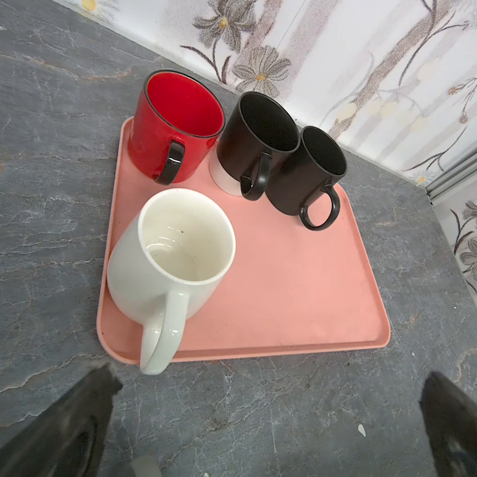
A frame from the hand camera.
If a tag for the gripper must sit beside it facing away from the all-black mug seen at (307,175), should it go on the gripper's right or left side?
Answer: left
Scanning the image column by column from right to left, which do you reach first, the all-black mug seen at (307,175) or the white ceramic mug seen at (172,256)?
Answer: the all-black mug
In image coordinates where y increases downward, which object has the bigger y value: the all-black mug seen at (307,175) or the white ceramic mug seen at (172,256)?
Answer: the white ceramic mug
